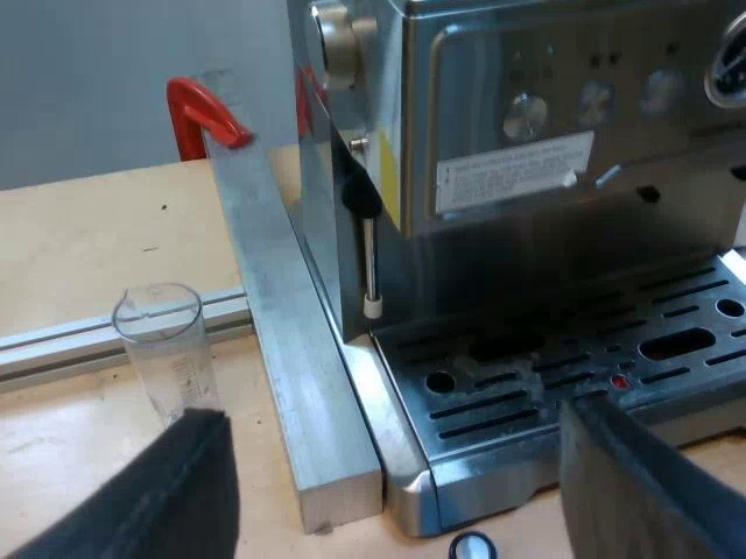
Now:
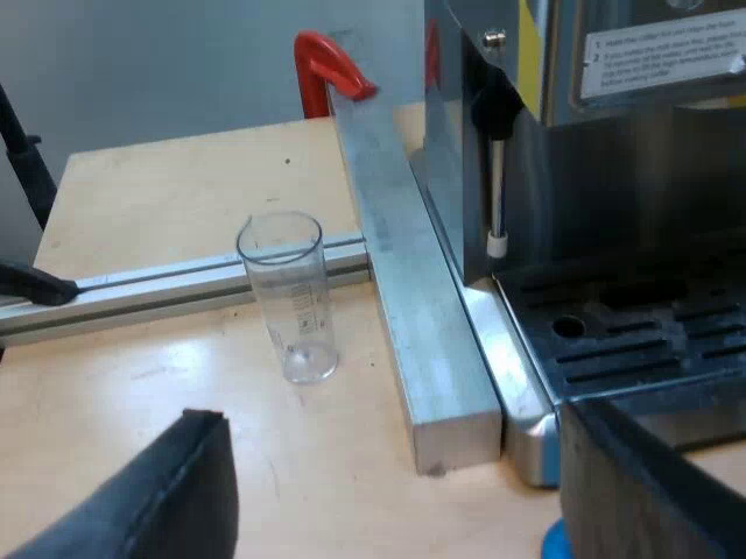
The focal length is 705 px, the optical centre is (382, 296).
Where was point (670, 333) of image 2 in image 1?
[530, 384]
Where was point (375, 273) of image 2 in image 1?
[258, 332]
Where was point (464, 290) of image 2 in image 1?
[344, 348]
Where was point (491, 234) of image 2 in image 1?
[367, 297]
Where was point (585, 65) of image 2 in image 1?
[438, 187]
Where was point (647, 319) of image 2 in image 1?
[509, 371]
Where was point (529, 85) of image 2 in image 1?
[390, 199]
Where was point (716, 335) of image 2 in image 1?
[568, 384]
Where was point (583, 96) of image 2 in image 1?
[437, 210]
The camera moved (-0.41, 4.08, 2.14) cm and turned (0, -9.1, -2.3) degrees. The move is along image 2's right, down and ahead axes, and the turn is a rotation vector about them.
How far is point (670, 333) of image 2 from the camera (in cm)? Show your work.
In image 1: (530, 384)
Lens distortion: small
Without the rotation = (530, 384) rotated by (0, 9.1, 2.3) degrees = (648, 397)
Disparity in y = 397 - 333 = 64 px
Pixels from centre = 397 - 296 = 101 px
Depth = (focal length * move down - pixels from centre * move ahead) / disparity = (705 * 4.08 - 101 * 2.14) / 64 = (2876.4 - 216.14) / 64 = 2660.26 / 64 = 41.6 cm
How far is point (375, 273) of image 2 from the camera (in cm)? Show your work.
In image 1: (258, 332)
Lens distortion: small
Without the rotation = (258, 332) rotated by (0, 9.1, 2.3) degrees = (370, 329)
Disparity in y = 329 - 273 = 56 px
Pixels from centre = 329 - 296 = 33 px
Depth = (focal length * move down - pixels from centre * move ahead) / disparity = (705 * 4.08 - 33 * 2.14) / 56 = (2876.4 - 70.62) / 56 = 2805.78 / 56 = 50.1 cm
